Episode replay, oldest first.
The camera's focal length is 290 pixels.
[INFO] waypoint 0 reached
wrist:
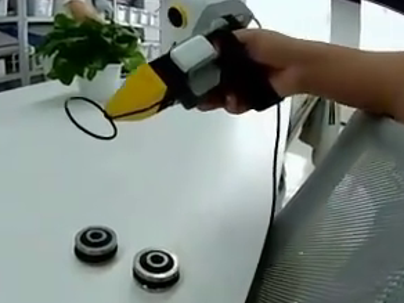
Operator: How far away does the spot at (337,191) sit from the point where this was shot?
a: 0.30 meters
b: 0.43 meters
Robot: a: 0.30 meters
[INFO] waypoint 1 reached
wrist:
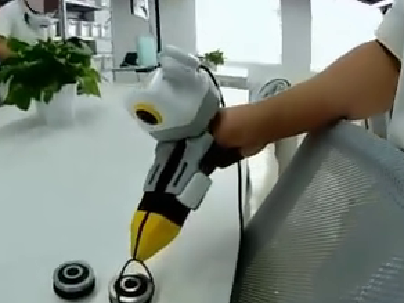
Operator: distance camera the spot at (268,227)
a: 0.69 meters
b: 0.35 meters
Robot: b: 0.35 meters
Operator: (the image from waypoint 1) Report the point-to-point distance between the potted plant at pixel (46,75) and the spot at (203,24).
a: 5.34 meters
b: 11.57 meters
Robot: a: 5.34 meters
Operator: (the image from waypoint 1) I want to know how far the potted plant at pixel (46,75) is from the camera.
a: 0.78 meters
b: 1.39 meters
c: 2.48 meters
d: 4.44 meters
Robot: a: 0.78 meters
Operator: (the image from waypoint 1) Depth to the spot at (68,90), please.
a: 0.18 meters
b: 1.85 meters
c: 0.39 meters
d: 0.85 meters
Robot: d: 0.85 meters
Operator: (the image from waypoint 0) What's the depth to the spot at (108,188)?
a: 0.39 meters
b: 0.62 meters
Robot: a: 0.39 meters
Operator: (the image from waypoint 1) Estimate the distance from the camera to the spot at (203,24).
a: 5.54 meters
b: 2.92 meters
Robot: a: 5.54 meters
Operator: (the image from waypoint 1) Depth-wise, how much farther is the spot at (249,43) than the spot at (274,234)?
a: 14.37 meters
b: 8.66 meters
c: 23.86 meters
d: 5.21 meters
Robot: d: 5.21 meters
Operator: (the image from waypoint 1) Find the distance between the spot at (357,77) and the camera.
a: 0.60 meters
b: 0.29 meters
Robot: b: 0.29 meters
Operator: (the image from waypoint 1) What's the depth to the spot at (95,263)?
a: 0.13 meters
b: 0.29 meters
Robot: b: 0.29 meters
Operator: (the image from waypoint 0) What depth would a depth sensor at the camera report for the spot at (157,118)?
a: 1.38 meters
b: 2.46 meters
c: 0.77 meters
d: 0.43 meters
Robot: c: 0.77 meters
